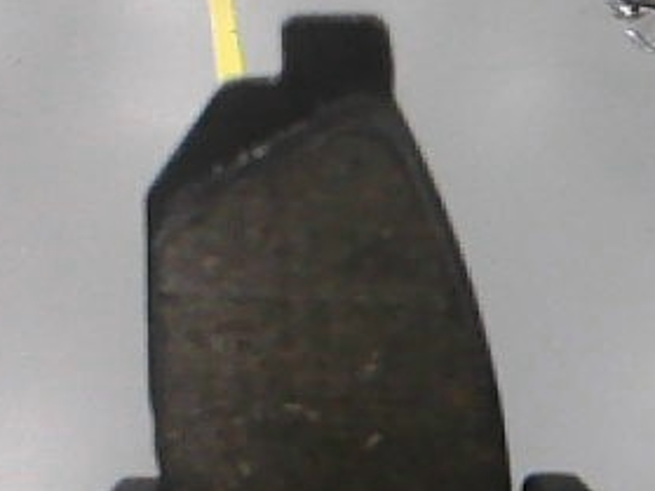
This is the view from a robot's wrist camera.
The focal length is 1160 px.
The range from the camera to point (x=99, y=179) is 6.8 feet.
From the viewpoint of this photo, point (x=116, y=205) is 6.6 feet away.
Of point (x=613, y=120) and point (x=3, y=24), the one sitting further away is point (x=3, y=24).
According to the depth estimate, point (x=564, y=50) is 8.3 feet from the camera.
